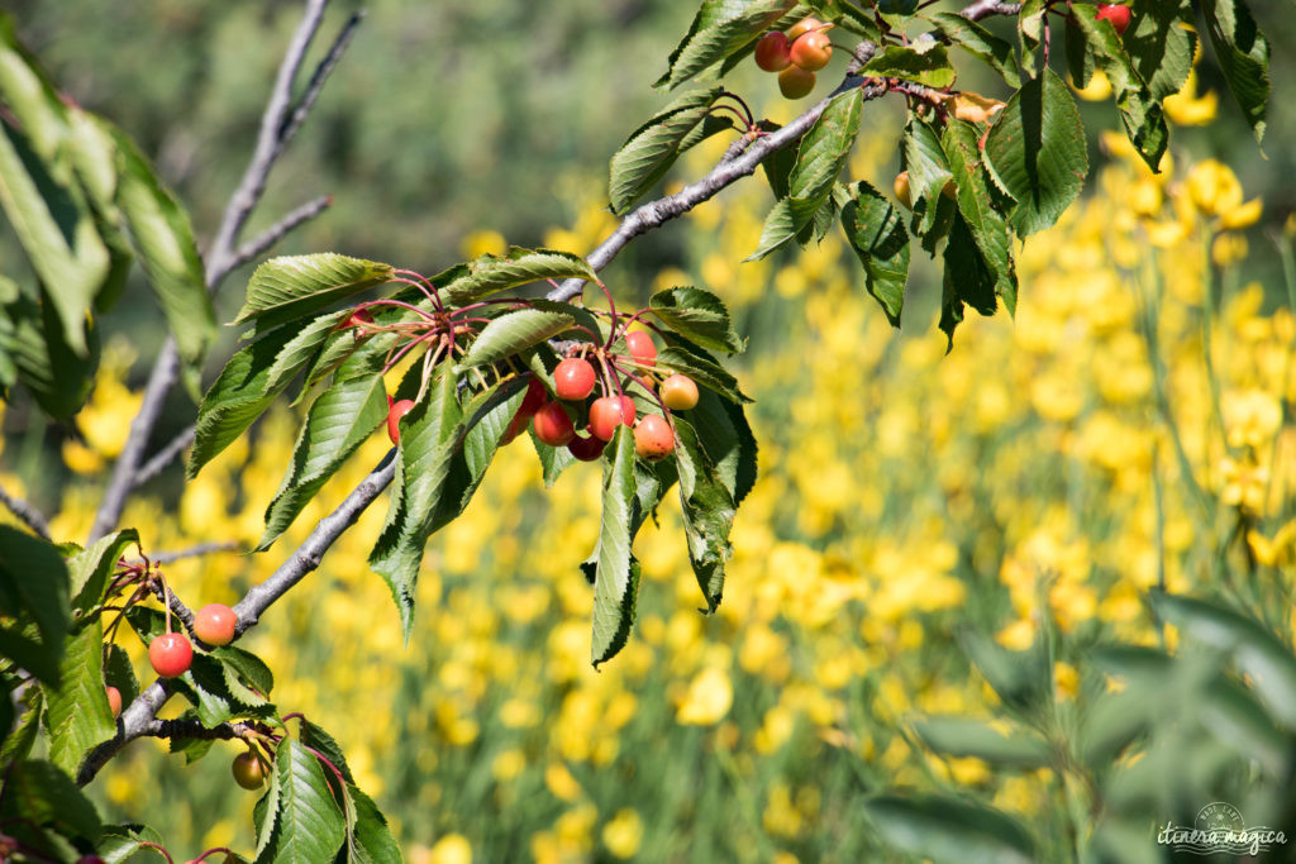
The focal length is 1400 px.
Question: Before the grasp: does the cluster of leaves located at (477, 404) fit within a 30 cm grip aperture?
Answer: Yes

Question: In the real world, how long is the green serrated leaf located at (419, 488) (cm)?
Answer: 10.4

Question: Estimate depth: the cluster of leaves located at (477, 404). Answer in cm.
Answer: 53.3

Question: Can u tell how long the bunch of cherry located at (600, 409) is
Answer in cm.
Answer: 12.9

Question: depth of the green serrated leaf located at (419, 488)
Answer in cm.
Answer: 51.5

